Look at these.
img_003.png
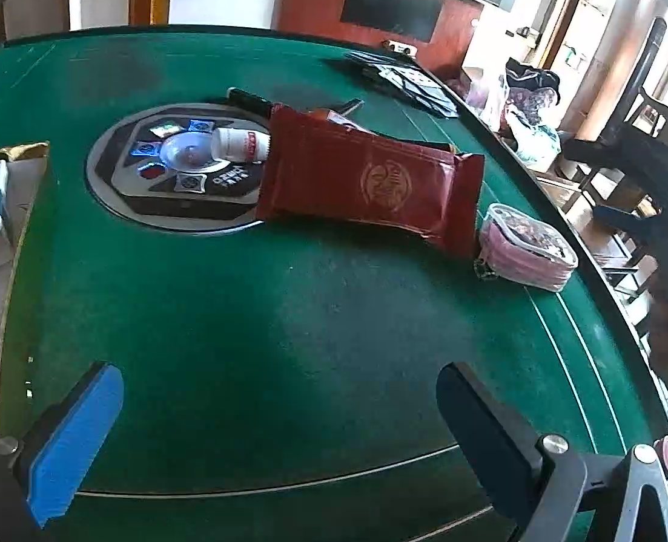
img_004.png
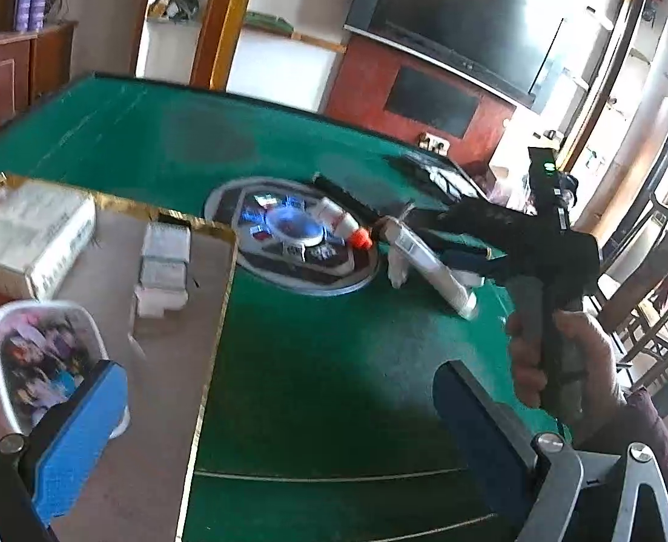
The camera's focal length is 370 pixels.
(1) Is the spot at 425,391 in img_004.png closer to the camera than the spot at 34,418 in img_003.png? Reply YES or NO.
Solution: NO.
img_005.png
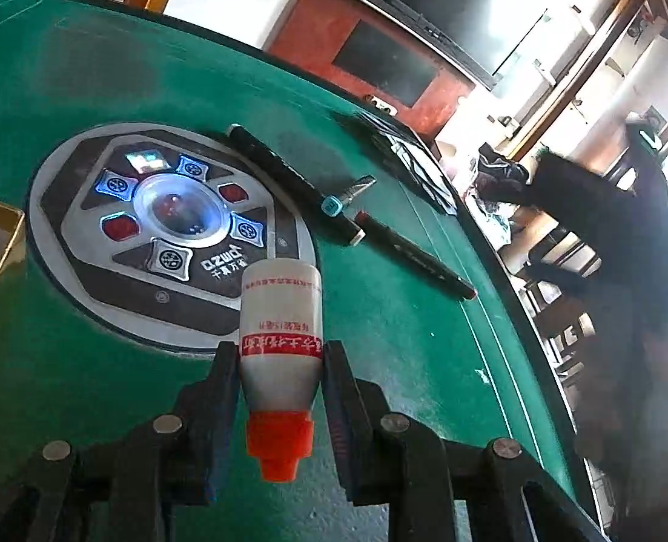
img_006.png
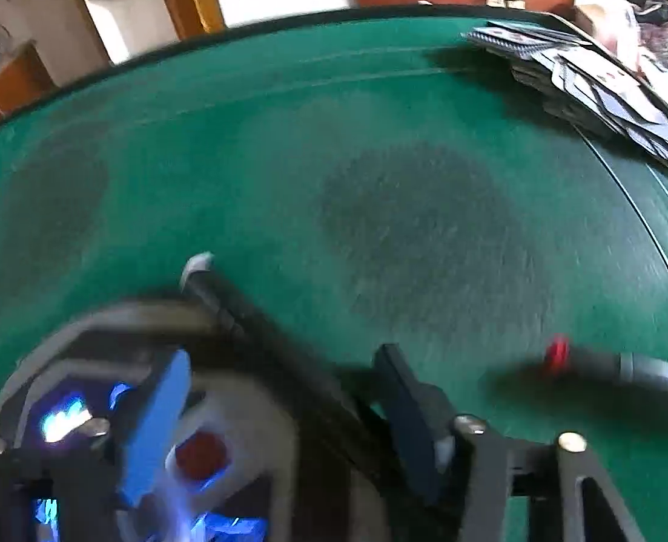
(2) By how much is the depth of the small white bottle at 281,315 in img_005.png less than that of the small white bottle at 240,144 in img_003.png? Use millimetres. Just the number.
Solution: 172
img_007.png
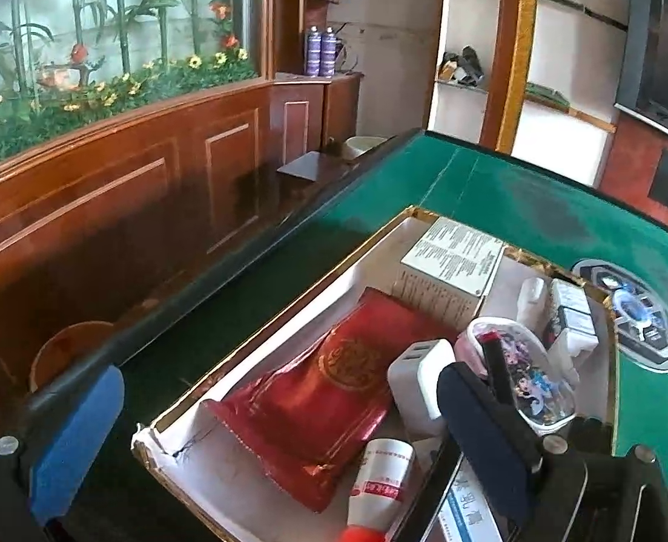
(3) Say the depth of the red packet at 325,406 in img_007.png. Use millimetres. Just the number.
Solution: 199
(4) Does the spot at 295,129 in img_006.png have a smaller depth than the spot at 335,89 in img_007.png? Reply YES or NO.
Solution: YES.
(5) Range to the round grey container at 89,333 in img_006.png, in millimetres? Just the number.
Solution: 143
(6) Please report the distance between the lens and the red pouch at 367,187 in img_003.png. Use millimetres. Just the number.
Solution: 256
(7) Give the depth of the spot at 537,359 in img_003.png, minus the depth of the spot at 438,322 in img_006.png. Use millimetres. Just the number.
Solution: 112
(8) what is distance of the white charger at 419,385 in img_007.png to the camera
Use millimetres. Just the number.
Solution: 193
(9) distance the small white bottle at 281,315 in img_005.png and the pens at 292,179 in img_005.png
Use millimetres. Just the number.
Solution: 202
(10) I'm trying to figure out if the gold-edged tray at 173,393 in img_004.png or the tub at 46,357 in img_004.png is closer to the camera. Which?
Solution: tub
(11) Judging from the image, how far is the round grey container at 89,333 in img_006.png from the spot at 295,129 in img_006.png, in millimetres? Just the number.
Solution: 162
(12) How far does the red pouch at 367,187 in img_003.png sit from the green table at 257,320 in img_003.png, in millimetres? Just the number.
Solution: 120
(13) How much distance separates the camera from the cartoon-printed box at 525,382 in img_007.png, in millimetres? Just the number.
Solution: 210
